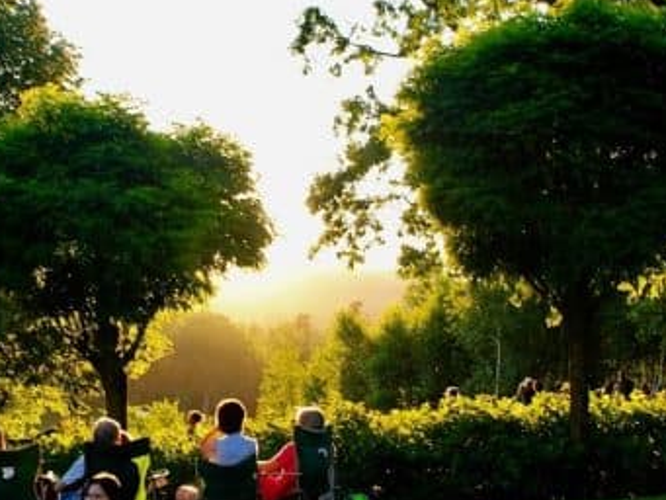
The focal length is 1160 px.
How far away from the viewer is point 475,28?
48.5 ft

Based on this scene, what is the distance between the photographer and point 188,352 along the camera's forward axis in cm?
7950

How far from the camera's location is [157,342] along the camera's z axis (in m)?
22.8

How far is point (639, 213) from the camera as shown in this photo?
43.7 feet

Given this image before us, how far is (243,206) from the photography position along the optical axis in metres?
18.0

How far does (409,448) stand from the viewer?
13647 millimetres

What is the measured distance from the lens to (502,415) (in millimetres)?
14416

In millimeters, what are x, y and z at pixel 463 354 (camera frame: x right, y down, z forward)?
(7280, 5861, 66292)

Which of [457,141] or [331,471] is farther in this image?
[457,141]

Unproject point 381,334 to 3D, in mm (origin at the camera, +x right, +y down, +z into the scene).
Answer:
(2857, 5081, 70253)

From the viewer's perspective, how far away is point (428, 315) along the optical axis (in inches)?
2672

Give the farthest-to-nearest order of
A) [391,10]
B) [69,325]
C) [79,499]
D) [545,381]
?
[545,381] > [391,10] > [69,325] > [79,499]

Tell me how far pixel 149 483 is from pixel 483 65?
6133 mm

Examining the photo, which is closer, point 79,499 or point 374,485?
point 79,499

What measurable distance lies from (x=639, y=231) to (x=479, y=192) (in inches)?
71.4

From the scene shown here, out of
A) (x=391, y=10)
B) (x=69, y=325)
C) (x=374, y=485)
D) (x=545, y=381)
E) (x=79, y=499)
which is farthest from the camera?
(x=545, y=381)

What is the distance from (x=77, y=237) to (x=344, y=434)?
4.53 meters

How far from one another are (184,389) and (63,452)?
65.2 metres

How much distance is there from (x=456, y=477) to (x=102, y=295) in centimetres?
544

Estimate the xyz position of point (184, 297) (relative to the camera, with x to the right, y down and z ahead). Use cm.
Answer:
(-223, 71, 1726)

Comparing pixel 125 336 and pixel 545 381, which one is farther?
pixel 545 381

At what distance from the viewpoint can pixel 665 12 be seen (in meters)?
14.2

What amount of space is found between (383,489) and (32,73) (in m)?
17.8
